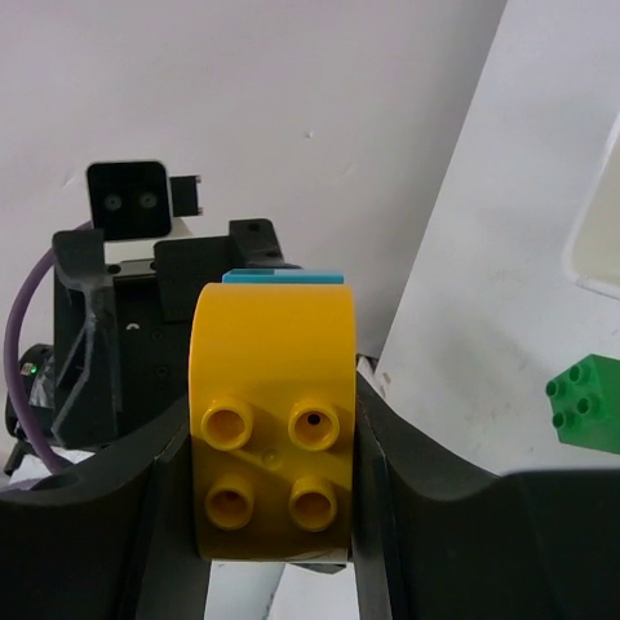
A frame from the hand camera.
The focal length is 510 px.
Query: To carry something from the green lego at (612, 406) over to the yellow brick at (273, 345), which direction in the camera image does the arm travel, left or right?
Result: Left
Query: If both were identical tools, which would look smaller to this wrist camera, the yellow brick at (273, 345) or the green lego at (612, 406)?
Result: The green lego
Query: Splitting the image down the middle and listing items per half, on which half's list, right or left, does the green lego at (612, 406) not appear?
Result: Left
